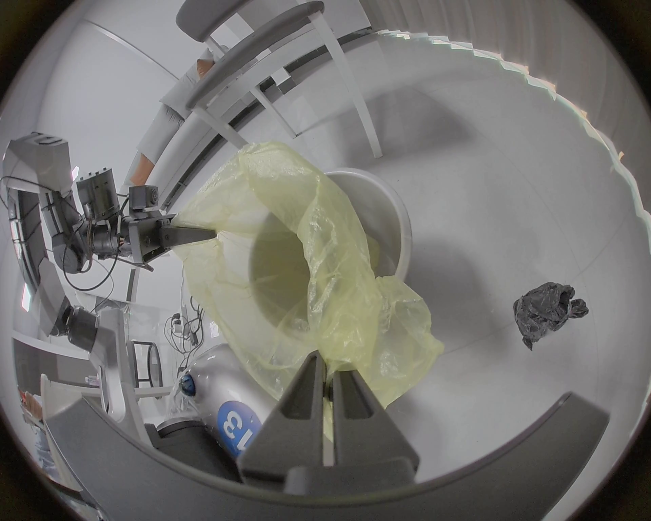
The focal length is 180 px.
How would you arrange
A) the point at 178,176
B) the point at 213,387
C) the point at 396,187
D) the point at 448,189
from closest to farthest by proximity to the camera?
1. the point at 213,387
2. the point at 448,189
3. the point at 396,187
4. the point at 178,176

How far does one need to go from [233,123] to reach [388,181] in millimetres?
1756

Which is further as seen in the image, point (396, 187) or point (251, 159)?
point (396, 187)

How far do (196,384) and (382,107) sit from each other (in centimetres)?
100.3

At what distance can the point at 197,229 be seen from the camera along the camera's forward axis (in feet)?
0.58

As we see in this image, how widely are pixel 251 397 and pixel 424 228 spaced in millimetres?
460

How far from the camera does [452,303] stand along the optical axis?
31.0 cm

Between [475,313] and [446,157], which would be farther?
[446,157]

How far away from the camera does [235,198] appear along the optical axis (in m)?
0.16

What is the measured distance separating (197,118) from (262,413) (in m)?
1.85

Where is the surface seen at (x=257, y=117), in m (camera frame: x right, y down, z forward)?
(-0.552, -1.174, 1.140)

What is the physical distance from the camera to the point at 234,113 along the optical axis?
108.8 centimetres

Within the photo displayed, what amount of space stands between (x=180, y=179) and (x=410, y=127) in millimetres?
2262

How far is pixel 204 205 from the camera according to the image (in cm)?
16.1

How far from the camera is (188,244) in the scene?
7.20 inches

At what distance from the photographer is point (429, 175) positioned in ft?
1.30

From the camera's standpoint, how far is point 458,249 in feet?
1.07

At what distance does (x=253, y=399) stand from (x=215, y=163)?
1.66 metres

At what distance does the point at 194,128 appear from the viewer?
1046 millimetres

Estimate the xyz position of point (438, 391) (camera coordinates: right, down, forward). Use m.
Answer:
(0.237, 0.272, 0.271)

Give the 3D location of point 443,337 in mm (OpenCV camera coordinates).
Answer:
(243, 157, 300)

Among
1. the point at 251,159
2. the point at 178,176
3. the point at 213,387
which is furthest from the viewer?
the point at 178,176

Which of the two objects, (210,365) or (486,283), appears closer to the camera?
(210,365)
